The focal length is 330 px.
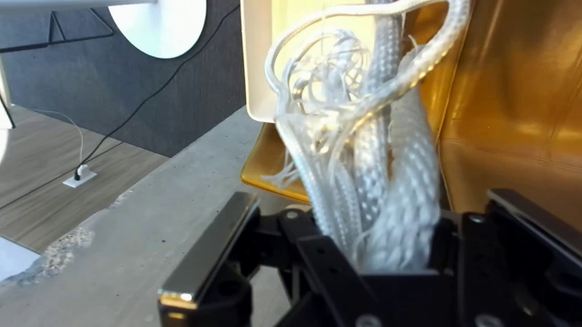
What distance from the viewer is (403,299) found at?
87mm

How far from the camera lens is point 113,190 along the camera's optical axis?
1712 millimetres

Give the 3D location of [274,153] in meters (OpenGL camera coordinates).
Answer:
(-0.037, 0.024, -0.754)

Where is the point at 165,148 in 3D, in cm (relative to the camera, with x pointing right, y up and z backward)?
(-74.4, 9.5, -198.7)

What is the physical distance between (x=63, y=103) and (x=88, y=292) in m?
1.946

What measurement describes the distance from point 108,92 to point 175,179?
1.389m

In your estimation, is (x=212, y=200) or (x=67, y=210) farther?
(x=67, y=210)

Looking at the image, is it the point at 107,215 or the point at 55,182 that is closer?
the point at 107,215

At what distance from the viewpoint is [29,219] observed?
1.507m

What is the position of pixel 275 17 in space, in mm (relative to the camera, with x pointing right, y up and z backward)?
(-34, 337, -763)

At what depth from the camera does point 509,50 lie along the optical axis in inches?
25.87

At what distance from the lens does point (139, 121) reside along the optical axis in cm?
196.0

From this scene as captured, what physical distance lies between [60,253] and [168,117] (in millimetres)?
1312

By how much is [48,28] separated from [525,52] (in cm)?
225.6

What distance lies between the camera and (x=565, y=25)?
0.612m

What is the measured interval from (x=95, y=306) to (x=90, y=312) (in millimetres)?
11

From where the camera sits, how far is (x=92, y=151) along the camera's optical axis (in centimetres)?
194.6

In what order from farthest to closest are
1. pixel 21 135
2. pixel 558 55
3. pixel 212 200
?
pixel 21 135 > pixel 212 200 > pixel 558 55

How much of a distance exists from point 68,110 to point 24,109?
404 millimetres

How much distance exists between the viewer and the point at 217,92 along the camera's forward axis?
1.710 m

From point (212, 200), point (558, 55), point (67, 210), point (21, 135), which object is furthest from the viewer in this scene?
point (21, 135)

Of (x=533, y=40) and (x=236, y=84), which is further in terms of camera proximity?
(x=236, y=84)

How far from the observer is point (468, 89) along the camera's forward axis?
71.0cm
